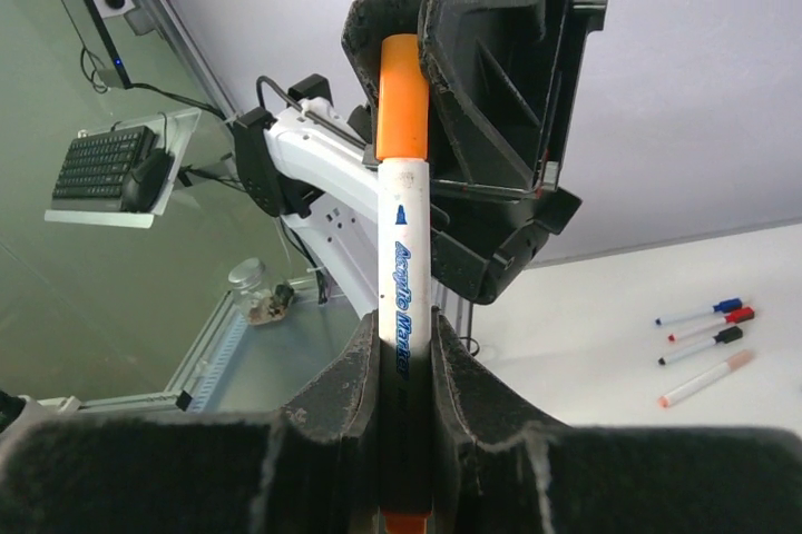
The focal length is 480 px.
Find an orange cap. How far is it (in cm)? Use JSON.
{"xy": [401, 111], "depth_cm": 11.8}
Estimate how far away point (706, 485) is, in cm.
3.2
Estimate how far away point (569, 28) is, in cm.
17.9
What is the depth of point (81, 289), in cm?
161.6
